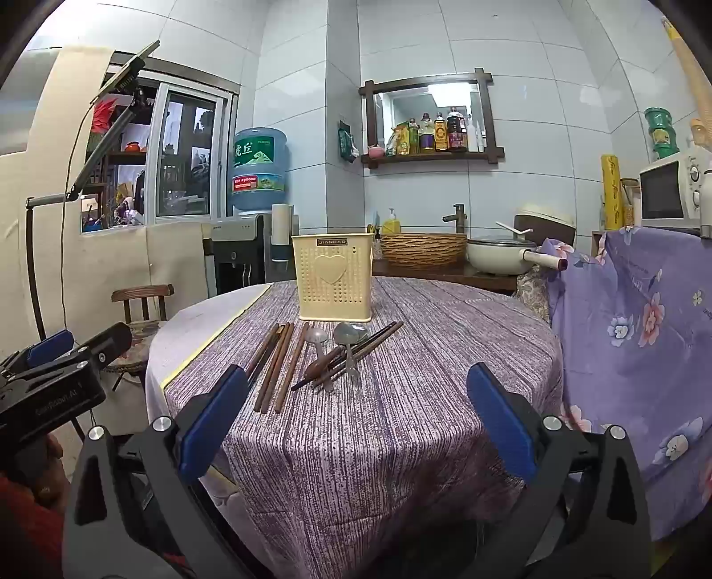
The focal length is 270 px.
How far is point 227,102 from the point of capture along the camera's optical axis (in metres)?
1.12

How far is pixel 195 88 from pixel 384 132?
3.549 feet

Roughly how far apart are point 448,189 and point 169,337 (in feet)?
4.48

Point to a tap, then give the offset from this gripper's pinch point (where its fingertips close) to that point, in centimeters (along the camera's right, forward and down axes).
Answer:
(458, 217), offset (48.8, 110.5, -37.7)

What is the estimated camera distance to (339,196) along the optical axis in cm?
128.1

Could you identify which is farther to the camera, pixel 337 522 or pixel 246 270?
pixel 246 270

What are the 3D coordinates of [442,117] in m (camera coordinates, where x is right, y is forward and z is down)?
(0.453, 1.193, -0.894)

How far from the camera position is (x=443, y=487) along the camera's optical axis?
20.5 cm

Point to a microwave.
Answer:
(672, 189)

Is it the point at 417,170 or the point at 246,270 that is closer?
the point at 246,270

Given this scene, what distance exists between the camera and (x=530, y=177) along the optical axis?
3.630 feet

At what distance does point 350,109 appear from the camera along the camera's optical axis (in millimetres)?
1293

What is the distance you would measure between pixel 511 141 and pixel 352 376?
1.42 meters

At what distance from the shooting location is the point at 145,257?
2.844ft

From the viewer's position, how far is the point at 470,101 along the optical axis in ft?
3.74

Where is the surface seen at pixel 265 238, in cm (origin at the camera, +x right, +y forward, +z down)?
(-37.3, 107.0, -20.3)

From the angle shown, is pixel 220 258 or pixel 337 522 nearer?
pixel 337 522

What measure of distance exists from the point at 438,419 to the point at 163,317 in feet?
3.21

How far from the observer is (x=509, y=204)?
3.903ft

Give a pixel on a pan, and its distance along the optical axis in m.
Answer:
[500,255], 0.851 m
